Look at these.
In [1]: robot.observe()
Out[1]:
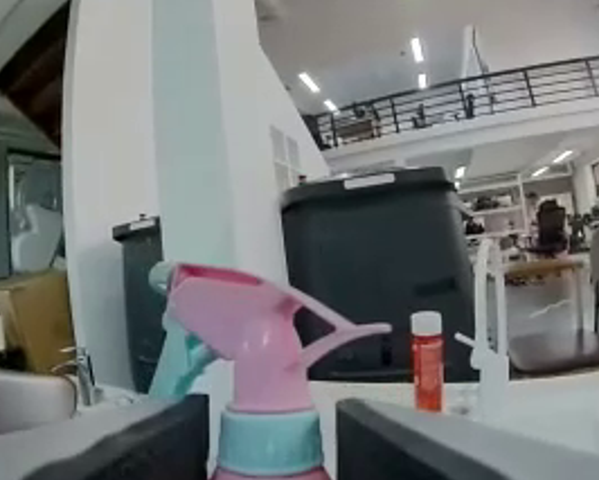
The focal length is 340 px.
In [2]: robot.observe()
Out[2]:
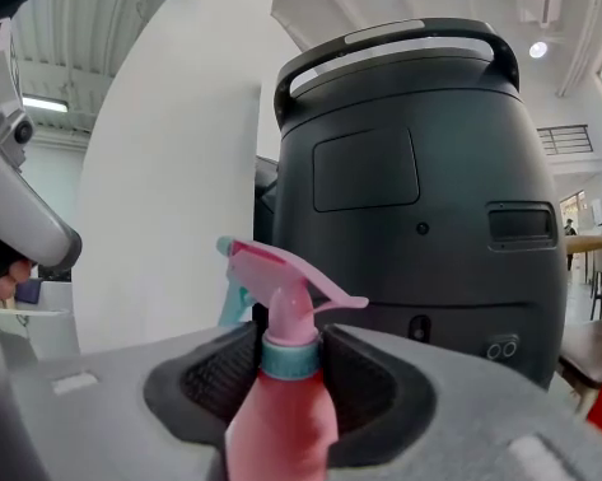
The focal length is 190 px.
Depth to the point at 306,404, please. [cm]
9.8 cm
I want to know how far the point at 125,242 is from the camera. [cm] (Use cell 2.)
16.9 cm
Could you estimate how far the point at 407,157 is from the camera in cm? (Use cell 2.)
24.0 cm
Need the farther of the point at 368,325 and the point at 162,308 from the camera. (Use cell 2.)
the point at 368,325
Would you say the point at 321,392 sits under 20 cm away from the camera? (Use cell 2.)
yep
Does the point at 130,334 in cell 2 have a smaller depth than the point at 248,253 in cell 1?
yep
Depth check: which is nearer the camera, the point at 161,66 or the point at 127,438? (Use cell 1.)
the point at 127,438
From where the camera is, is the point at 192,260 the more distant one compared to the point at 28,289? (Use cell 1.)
nope
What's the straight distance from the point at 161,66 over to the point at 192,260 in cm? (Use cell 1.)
51.0 cm
